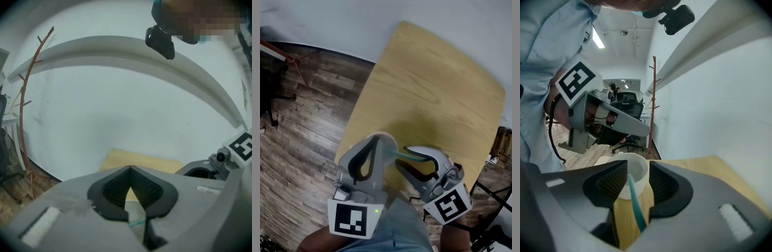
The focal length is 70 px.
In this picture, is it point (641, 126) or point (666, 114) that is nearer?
point (641, 126)

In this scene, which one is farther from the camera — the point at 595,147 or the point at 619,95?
the point at 595,147

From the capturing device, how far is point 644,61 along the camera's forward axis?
2621 mm

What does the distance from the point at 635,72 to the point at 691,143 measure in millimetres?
3375

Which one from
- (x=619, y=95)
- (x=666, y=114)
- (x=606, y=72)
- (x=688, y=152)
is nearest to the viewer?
(x=688, y=152)

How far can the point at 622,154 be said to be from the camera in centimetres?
18.5

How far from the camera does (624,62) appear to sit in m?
2.60

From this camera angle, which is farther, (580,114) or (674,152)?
(674,152)

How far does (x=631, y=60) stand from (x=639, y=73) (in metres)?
0.72

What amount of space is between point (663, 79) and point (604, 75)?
3.08 m

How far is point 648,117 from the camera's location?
134.6 centimetres

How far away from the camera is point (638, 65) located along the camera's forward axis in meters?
2.67

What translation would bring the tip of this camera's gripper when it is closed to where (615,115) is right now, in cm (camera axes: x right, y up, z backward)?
(-3.0, 6.8, -0.5)

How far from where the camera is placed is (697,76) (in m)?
0.45

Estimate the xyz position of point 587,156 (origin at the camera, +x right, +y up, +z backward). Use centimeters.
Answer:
(-107.1, -58.3, -108.8)

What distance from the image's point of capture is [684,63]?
56.4cm

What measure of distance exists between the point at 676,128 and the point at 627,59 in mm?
3625

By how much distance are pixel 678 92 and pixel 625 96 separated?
664 mm

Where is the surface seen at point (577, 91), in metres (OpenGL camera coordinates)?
(-0.089, 0.047, -0.070)

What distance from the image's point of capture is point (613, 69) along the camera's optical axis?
2.66m

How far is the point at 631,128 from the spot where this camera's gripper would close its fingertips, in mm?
51

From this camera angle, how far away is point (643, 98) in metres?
3.12

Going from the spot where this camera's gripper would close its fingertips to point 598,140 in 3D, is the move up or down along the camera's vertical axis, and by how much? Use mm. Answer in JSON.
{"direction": "up", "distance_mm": 19}

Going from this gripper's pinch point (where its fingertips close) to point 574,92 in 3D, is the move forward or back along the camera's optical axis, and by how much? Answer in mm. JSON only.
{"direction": "back", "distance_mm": 37}

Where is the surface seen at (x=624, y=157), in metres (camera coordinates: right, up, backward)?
(-0.056, -0.085, -0.186)

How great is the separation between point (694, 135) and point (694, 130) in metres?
0.04

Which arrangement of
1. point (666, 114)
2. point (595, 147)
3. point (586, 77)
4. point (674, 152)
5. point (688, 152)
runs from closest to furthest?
point (586, 77) < point (688, 152) < point (674, 152) < point (666, 114) < point (595, 147)
